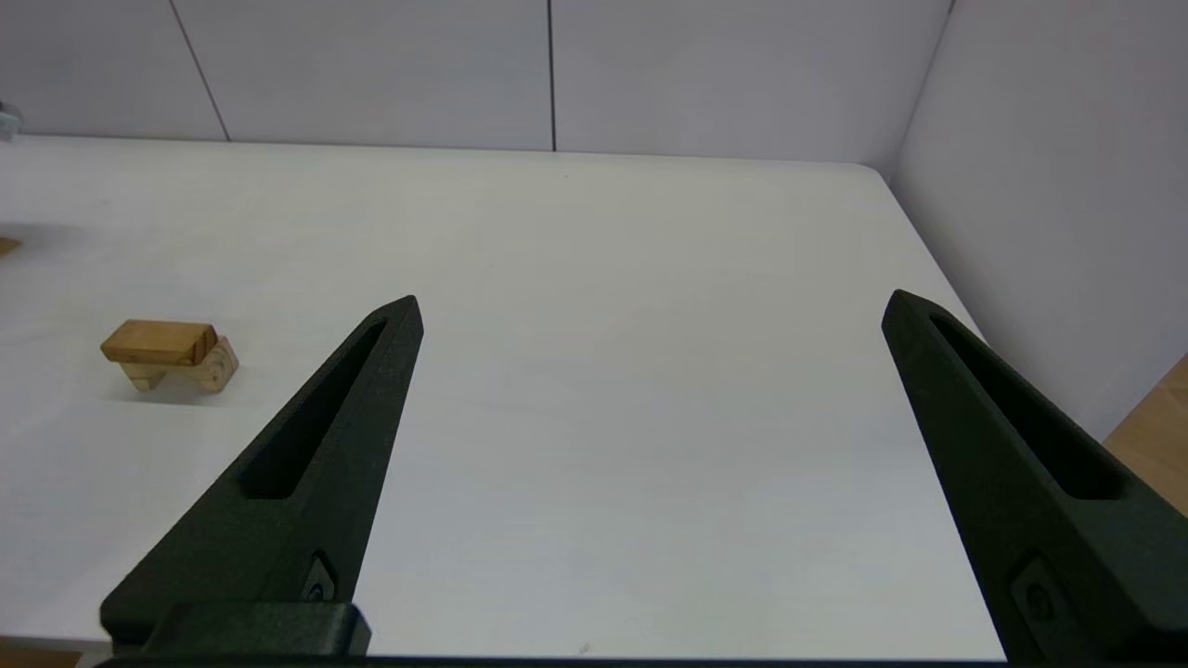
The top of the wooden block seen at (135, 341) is 4 centimeters above the tabletop.
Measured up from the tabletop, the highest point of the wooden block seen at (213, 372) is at 3 centimeters.
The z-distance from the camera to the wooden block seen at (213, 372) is 39 centimeters.
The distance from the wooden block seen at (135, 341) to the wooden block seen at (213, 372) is 5 centimeters.
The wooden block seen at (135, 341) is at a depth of 38 centimeters.
